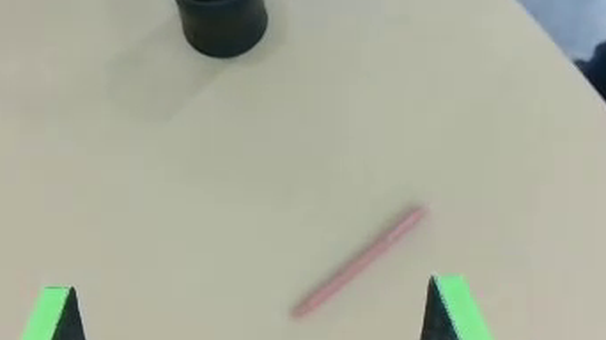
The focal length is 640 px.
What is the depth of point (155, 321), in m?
0.514
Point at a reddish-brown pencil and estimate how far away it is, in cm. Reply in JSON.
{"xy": [406, 224], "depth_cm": 51.9}
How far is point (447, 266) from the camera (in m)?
0.508
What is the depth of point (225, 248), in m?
0.531
